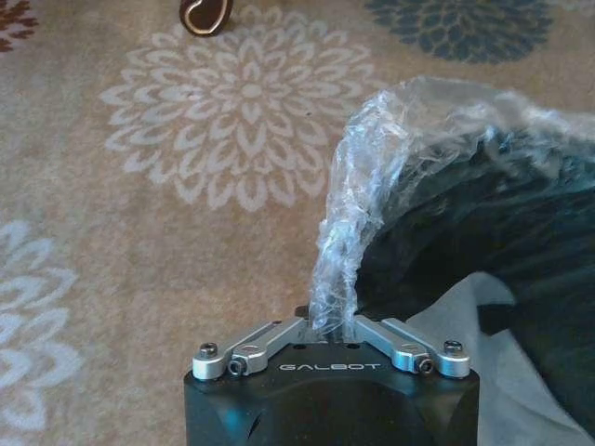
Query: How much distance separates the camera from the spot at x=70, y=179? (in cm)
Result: ~49.1 cm
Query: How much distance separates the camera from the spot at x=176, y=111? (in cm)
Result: ~55.8 cm
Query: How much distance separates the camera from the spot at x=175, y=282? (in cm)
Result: ~43.3 cm
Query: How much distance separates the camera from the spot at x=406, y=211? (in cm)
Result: ~20.0 cm
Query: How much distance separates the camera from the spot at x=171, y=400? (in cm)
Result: ~37.4 cm
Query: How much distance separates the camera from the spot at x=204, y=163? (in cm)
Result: ~51.5 cm
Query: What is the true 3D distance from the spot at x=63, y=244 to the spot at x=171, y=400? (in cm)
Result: ~23.5 cm
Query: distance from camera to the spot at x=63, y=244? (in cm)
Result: ~44.7 cm
